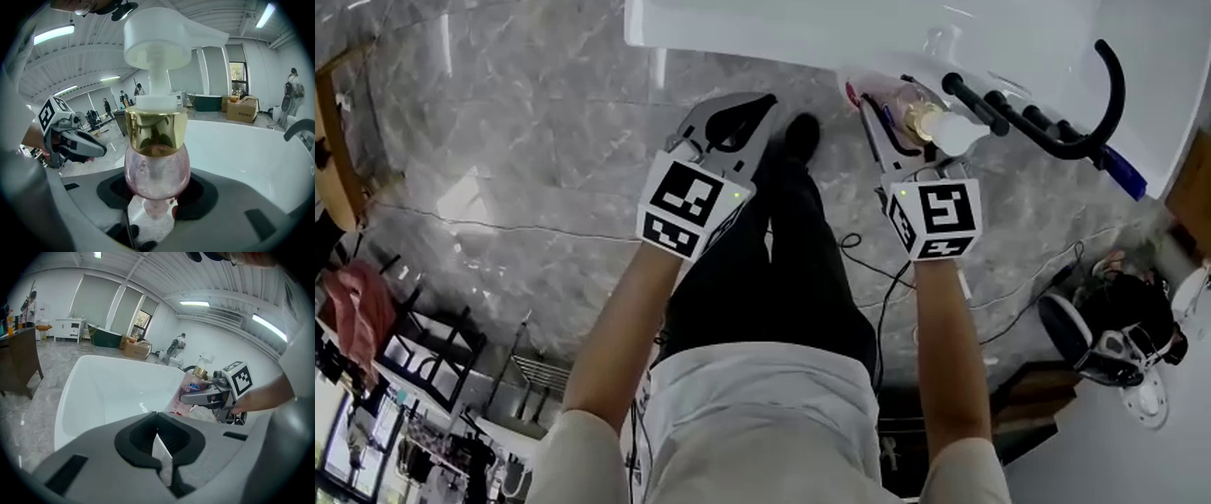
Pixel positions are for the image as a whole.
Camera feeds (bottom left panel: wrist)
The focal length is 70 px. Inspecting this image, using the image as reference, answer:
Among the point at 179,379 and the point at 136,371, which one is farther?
the point at 179,379

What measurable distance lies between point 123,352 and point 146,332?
183.9cm

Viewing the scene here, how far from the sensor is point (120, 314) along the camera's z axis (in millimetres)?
2437

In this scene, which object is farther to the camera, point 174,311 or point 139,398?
point 174,311

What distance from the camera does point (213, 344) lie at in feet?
8.410

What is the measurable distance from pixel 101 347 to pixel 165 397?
106.76 inches

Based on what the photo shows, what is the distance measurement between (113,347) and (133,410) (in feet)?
8.875

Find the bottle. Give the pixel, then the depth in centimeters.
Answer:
(192,390), 18.6 centimeters

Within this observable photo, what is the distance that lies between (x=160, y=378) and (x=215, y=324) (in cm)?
334.0

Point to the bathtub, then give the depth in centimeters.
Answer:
[97, 395], 64.9 centimeters

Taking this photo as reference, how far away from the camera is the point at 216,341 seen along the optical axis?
2476 millimetres

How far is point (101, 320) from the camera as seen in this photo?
218.7cm

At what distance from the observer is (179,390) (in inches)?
8.02

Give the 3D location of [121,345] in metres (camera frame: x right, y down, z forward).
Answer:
(-1.395, -1.199, 2.607)

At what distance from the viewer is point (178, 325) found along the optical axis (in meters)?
3.859

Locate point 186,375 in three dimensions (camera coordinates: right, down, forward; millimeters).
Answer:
(83, -2, 200)

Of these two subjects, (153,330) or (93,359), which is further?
(153,330)

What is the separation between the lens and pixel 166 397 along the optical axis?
129.7 cm

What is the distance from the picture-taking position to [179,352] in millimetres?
3746
